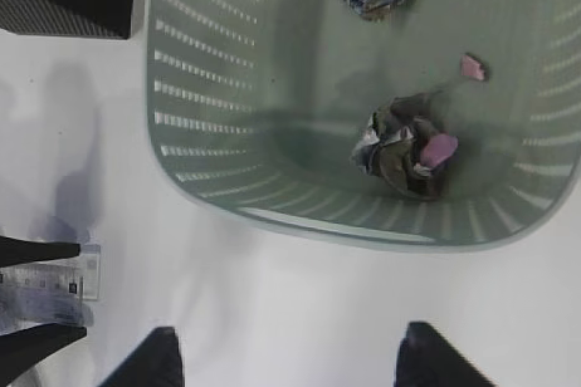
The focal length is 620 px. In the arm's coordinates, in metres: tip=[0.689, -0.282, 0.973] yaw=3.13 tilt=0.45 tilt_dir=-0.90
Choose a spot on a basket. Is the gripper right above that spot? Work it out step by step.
Basket: at (269, 76)
Going straight down, the gripper lands at: (385, 236)
Offset right in the picture ≈ -0.058 m
Offset up in the picture ≈ 0.076 m
Picture right, in the arm's axes = (cos(yaw), sin(yaw)) = (cos(3.13), sin(3.13)) = (-1.000, 0.012)
Picture up, in the arm's axes = (-sin(yaw), cos(yaw)) = (-0.012, -1.000)
Move = offset right * picture right + offset up * picture up = -0.058 * (-1.000, 0.012) + 0.076 * (-0.012, -1.000) = (0.057, -0.077) m
New position = tip + move = (0.689, -0.282) + (0.057, -0.077) = (0.746, -0.359) m
Distance to move = sqrt(0.057^2 + (-0.077)^2) = 0.096 m
Lined up (within 0.02 m)? 0.096 >= 0.02, so no
